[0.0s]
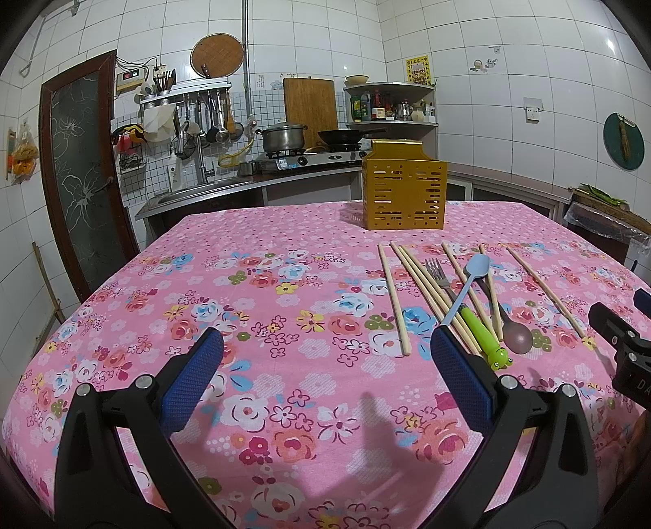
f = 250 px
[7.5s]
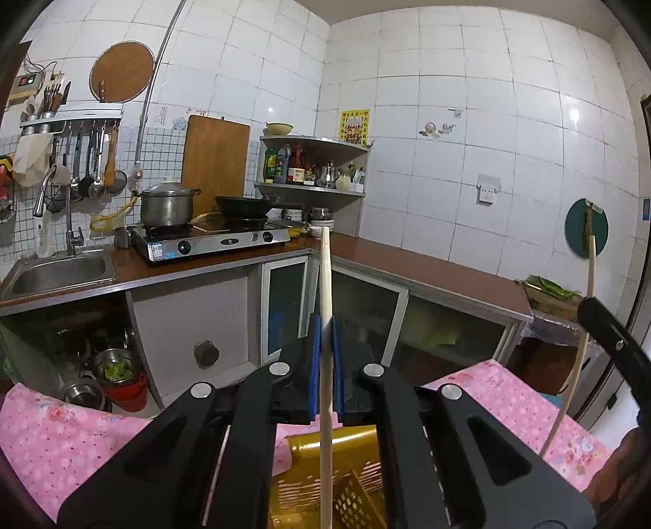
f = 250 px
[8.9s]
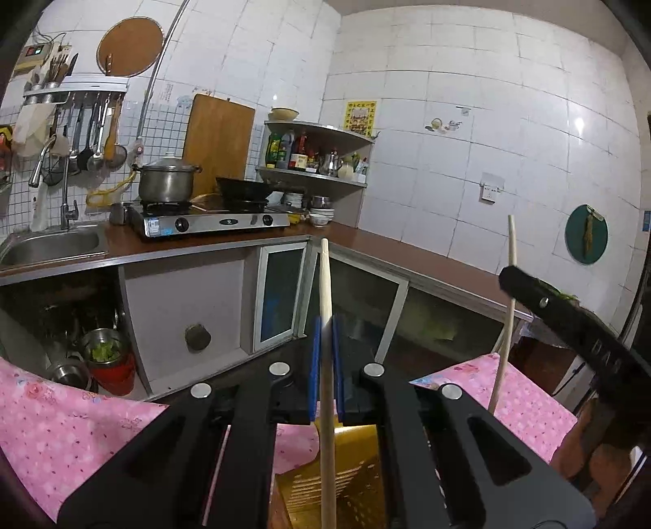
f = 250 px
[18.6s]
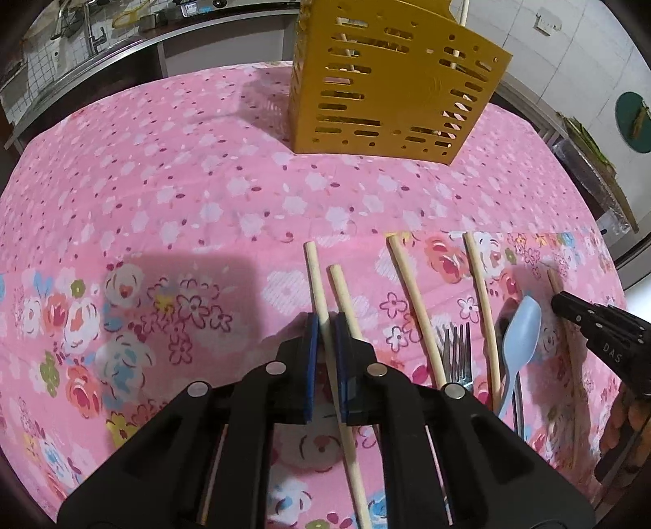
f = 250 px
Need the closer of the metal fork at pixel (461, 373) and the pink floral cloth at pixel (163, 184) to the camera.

The metal fork

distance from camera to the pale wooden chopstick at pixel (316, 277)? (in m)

0.134m

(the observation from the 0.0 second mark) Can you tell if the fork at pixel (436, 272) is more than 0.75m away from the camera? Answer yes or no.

No

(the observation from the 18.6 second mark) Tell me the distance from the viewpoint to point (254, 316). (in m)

0.120m

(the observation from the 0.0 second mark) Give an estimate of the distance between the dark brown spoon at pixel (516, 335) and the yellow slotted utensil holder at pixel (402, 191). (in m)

0.309m

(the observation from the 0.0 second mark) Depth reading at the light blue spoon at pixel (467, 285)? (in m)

0.252m

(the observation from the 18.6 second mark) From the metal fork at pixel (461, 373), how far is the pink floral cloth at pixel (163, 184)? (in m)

0.233m

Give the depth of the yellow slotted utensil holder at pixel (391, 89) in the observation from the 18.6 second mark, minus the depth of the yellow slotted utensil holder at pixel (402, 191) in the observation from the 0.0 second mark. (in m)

-0.281m

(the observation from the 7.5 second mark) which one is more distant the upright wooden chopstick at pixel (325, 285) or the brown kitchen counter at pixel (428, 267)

The brown kitchen counter

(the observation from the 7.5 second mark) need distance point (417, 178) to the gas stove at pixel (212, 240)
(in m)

1.241m

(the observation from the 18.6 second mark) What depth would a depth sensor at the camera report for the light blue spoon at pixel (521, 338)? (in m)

0.128m

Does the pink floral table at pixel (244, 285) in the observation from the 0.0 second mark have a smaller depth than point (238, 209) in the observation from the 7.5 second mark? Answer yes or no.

Yes

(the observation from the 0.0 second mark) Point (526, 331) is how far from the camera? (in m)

0.184m

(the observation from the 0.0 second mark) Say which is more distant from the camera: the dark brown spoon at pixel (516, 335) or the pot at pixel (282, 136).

The pot

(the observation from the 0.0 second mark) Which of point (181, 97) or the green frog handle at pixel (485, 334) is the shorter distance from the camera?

The green frog handle at pixel (485, 334)

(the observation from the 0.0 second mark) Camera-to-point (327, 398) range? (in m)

0.159m

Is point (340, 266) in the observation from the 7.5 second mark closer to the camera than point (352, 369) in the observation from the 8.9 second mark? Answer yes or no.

No

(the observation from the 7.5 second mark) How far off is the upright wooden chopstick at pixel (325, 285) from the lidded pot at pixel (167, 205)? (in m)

0.957m

